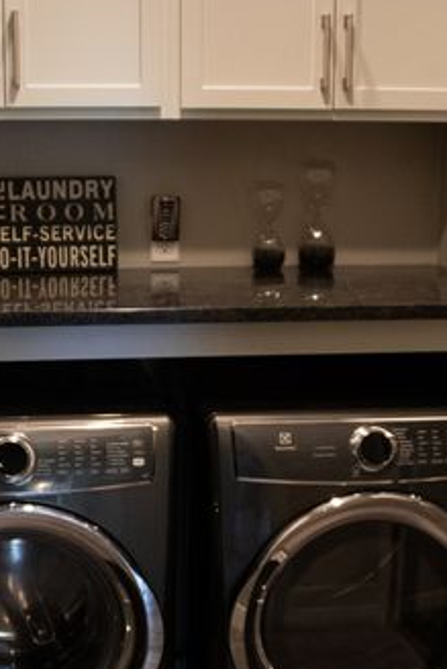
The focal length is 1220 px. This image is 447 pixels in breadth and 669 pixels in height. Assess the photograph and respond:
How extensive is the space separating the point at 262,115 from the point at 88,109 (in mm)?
399

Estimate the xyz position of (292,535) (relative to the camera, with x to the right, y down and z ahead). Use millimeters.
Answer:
(134, 388, 2353)

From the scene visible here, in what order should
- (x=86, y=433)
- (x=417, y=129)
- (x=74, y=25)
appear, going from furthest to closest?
(x=417, y=129) → (x=74, y=25) → (x=86, y=433)

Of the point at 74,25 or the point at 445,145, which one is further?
the point at 445,145

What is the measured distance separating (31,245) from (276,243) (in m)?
0.61

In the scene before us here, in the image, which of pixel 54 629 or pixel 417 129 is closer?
pixel 54 629

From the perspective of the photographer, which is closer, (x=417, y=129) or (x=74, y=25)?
(x=74, y=25)

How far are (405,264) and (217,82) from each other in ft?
2.58

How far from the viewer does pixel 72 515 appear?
2294mm

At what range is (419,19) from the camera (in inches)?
113

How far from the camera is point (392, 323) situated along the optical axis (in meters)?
2.62

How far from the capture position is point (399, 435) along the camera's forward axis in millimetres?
2409

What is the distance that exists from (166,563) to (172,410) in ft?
1.01

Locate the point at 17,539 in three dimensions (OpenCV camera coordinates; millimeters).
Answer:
(-400, 398, 2342)

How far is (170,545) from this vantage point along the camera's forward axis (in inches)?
93.0

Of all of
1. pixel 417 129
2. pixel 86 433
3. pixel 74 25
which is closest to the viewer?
pixel 86 433

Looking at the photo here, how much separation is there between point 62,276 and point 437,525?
3.71 ft

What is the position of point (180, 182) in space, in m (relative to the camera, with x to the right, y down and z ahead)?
(-0.11, -0.39, 3.15)

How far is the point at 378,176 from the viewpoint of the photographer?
10.7 feet

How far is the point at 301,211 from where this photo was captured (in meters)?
3.21

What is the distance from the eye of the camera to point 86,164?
122 inches

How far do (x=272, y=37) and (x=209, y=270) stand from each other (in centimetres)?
62

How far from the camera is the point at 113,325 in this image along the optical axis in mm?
2473
